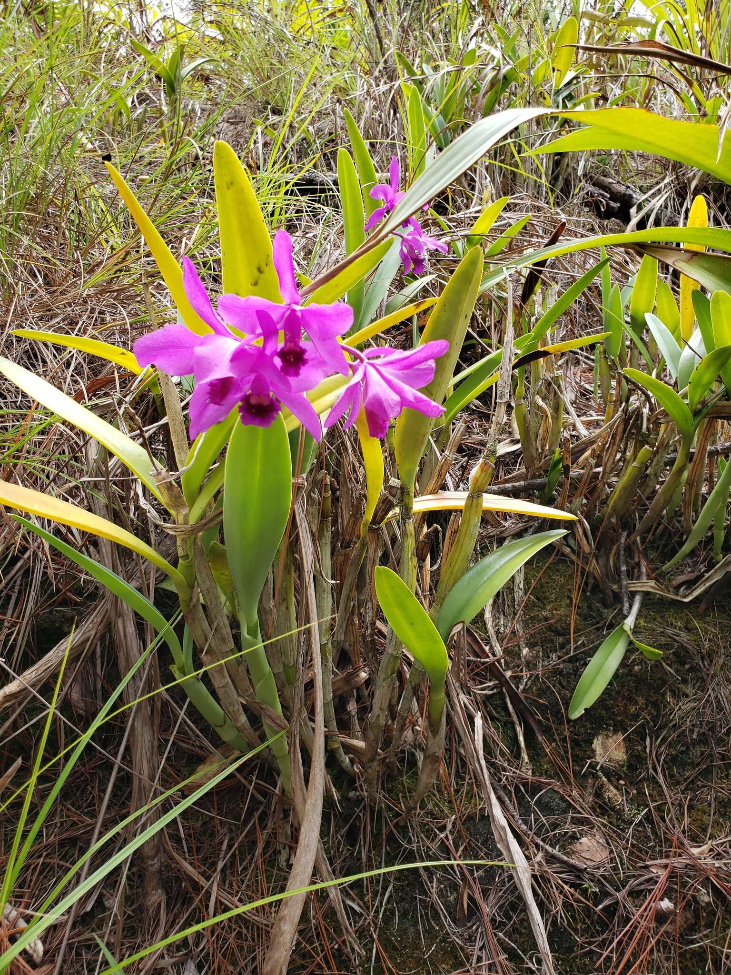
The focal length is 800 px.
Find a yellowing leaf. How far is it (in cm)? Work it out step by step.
Location: (161, 256)
Edges: (110, 163), (202, 334)
Span in the image = √((202 − 110)² + (334 − 163)²) = 194 px
Actual span ≈ 11.5 cm
Distance from the camera = focal length × actual span ÷ span in the image = 800 × 11.5 ÷ 194 = 47.4 cm
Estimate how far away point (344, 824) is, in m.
0.652
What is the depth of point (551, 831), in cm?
67.1
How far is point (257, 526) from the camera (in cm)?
48.4
